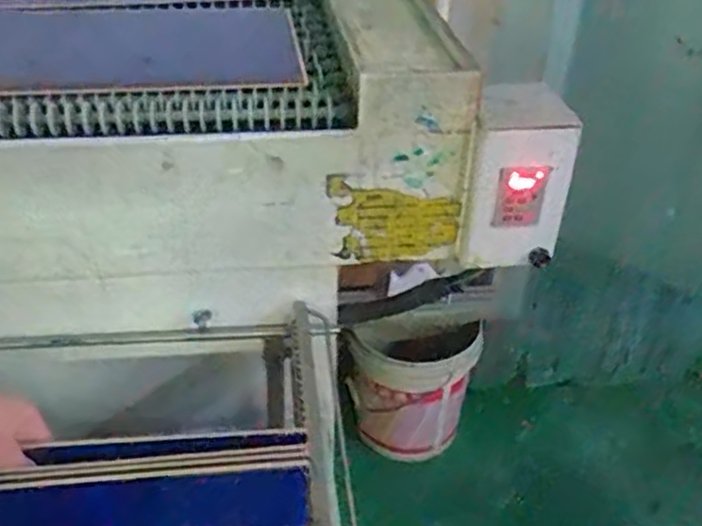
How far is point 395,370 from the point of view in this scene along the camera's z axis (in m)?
1.53

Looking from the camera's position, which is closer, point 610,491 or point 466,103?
point 466,103

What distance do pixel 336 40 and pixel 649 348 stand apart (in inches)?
43.57

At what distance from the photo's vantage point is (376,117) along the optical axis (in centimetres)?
85.8

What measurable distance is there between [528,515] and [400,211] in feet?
3.56

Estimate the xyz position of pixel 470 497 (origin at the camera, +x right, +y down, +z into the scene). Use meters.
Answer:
(0.294, 0.577, 1.751)

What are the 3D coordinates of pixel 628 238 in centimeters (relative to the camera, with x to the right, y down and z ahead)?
(68.8, -6.0, 176.0)

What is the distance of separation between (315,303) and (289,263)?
70 millimetres

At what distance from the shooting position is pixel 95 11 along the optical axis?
129.5cm

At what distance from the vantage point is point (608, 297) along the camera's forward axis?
1783mm

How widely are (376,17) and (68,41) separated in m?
0.62

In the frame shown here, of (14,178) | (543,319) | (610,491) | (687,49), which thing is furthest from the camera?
(543,319)

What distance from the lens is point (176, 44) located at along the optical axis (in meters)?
1.29

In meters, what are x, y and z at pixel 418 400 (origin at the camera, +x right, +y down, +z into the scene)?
(0.150, 0.306, 1.584)

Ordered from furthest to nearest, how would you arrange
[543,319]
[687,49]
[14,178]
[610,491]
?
[543,319] > [610,491] > [687,49] > [14,178]

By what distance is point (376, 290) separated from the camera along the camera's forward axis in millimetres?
1616

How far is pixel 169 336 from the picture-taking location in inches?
38.08

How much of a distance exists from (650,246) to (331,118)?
109.1cm

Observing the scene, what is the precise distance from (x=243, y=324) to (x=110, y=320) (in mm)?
175

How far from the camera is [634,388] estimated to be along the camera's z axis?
1741 mm

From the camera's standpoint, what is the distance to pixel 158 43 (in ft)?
4.26

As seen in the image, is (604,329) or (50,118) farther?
(604,329)

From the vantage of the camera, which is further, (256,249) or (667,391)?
(667,391)
